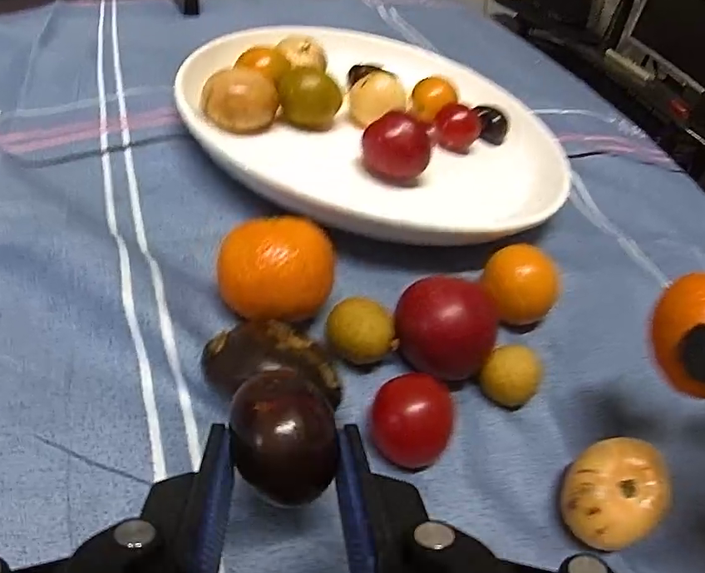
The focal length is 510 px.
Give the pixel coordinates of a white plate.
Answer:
(490, 195)

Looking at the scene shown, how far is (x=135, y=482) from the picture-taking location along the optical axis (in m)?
0.14

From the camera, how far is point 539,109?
1.420 ft

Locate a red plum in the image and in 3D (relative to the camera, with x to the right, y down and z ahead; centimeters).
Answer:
[446,328], at (3.5, 1.5, 18.8)

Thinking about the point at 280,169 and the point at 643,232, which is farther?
the point at 643,232

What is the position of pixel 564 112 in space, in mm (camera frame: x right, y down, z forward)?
(208, -166, 444)

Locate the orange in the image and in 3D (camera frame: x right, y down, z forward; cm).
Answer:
(693,321), at (11.5, 1.0, 14.2)

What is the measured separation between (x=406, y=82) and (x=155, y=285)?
0.28 metres

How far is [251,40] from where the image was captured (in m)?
0.34

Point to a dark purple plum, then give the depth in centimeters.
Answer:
(283, 445), 10.5 centimeters

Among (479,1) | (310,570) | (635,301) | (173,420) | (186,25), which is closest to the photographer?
(310,570)

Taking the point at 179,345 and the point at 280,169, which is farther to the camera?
the point at 280,169

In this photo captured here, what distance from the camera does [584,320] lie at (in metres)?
0.25

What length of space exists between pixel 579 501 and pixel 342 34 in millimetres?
371

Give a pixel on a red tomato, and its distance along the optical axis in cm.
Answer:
(410,420), 16.4 cm

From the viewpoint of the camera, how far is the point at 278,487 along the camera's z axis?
106 millimetres

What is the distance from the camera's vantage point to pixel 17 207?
198 mm

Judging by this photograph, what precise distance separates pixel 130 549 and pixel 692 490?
0.24 m

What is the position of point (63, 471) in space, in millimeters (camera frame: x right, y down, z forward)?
(-92, 60, 139)

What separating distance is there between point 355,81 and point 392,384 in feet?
0.83

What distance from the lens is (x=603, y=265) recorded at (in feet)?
0.95

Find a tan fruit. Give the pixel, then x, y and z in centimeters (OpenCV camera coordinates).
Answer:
[614, 492], at (9.7, 7.1, 15.6)

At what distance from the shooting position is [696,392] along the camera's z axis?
0.14 metres
